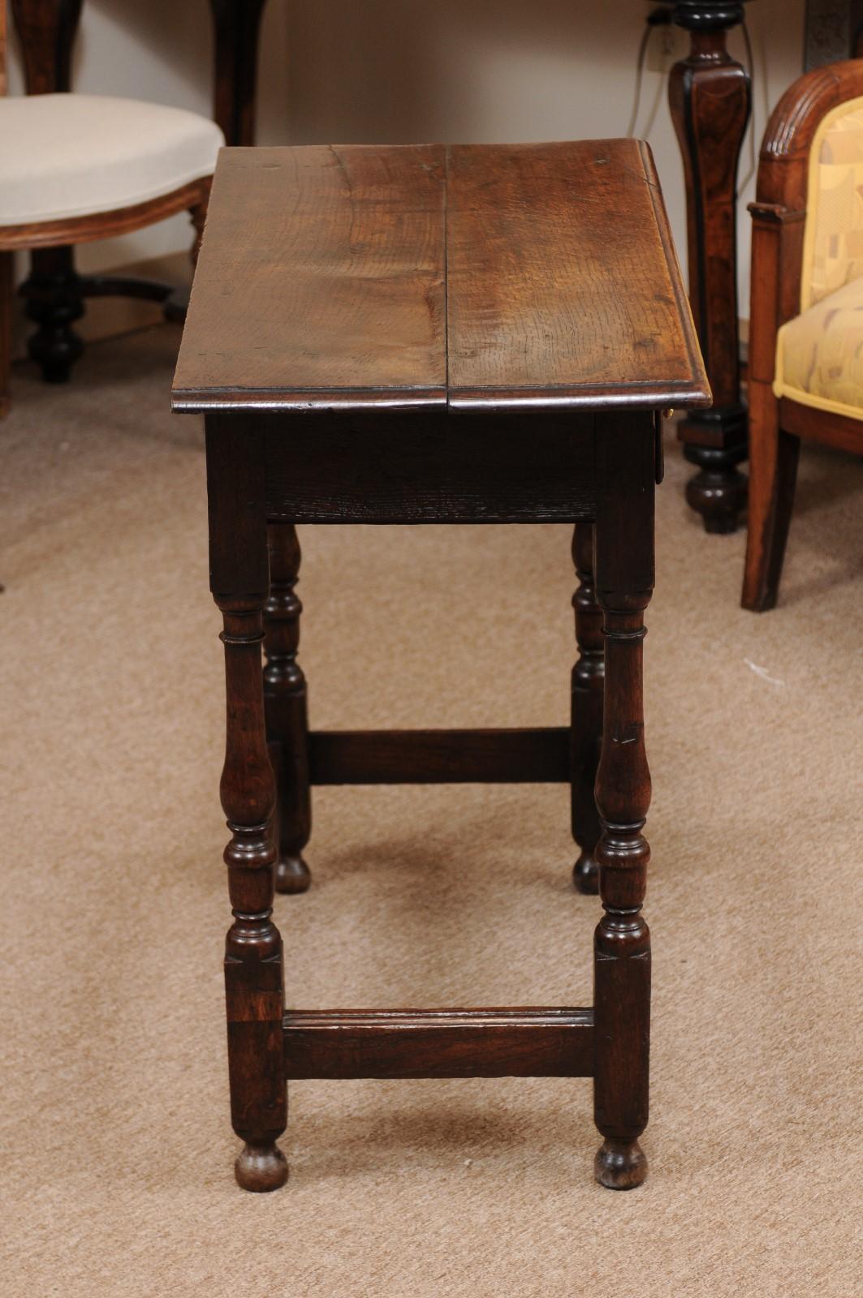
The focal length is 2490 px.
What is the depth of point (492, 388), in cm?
198.0
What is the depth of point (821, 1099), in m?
2.392
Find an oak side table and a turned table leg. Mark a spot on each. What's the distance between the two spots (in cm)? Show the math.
Oak side table: pixel (438, 428), depth ≈ 205.9 cm
Turned table leg: pixel (625, 815), depth ≈ 217.6 cm
Difference in the image plane ≈ 36.7 cm
Depth difference = 217.6 - 205.9 = 11.7 cm
Distance = √(difference in the image plane² + depth difference²) = √(36.7² + 11.7²) = 38.5 cm
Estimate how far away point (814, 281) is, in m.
3.175
